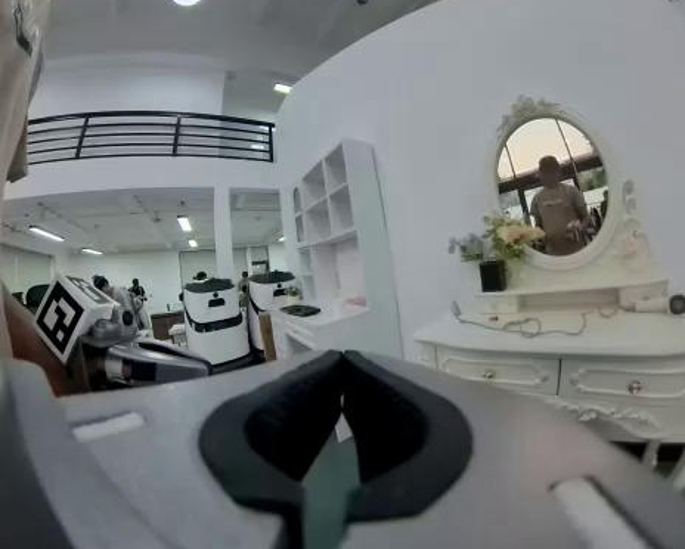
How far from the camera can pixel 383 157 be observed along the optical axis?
1.42 metres

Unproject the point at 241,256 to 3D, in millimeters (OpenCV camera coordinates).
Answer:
(-2696, -443, 5651)

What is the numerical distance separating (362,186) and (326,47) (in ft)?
14.41

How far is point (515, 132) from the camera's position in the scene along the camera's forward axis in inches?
28.03

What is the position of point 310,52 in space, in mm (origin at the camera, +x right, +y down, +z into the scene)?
(-670, -4479, 3195)

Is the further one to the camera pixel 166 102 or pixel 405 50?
pixel 166 102

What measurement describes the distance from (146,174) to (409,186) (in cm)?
328.5

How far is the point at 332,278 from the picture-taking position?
208.8 cm

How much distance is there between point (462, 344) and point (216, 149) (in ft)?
12.68

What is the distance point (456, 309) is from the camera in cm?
85.0

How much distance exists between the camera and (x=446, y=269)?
1189 millimetres

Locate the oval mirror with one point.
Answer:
(551, 188)

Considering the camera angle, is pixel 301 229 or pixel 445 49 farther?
pixel 301 229

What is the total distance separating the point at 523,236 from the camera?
700mm

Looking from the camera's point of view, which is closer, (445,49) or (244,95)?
(445,49)

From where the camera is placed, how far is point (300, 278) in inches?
90.90

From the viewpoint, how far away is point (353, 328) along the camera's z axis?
1.35 meters

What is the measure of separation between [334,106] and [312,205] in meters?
1.03
